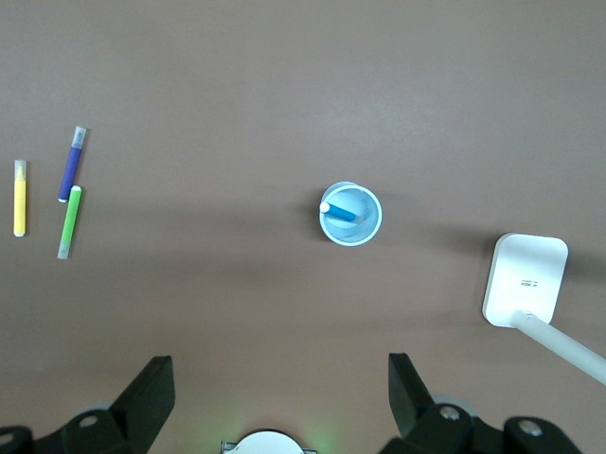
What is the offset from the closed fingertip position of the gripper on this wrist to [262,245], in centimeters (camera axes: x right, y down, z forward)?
(-6.3, -3.0, 47.5)

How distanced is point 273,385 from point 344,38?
0.619m

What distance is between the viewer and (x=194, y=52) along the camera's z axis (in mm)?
585

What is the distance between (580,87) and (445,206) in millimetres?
283

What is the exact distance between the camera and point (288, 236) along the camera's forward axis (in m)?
0.636

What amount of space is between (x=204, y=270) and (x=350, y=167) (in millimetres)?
312

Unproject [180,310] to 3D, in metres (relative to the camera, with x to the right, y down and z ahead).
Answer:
(-0.226, 0.149, 0.663)

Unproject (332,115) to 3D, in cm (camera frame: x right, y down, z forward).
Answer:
(4.5, -18.5, 59.9)

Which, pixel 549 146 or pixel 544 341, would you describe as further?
pixel 549 146

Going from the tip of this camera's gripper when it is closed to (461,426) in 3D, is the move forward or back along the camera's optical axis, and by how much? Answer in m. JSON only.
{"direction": "back", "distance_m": 0.065}

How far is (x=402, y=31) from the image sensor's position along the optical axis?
0.575 m

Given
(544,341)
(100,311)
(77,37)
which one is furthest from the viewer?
(100,311)

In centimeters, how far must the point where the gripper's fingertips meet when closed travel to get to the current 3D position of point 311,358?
54.3

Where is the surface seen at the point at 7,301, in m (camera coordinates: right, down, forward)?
(-0.545, 0.133, 0.664)

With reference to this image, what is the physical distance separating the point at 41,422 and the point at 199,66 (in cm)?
73.5

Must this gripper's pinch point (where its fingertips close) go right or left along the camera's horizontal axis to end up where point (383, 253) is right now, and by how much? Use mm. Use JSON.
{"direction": "right", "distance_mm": 148}

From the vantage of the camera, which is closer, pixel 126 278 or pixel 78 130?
pixel 78 130

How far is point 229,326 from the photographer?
0.666m

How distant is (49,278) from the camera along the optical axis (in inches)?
25.79

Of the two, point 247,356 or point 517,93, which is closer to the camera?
point 517,93

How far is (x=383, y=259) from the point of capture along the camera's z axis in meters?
0.641

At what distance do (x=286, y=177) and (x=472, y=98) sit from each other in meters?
0.328

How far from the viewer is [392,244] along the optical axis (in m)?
0.636

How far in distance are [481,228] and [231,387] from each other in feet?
1.765

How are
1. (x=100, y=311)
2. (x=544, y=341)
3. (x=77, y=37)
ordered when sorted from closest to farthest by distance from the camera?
(x=544, y=341)
(x=77, y=37)
(x=100, y=311)

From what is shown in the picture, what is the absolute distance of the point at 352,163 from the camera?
61.2 cm

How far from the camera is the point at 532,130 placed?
1.962ft
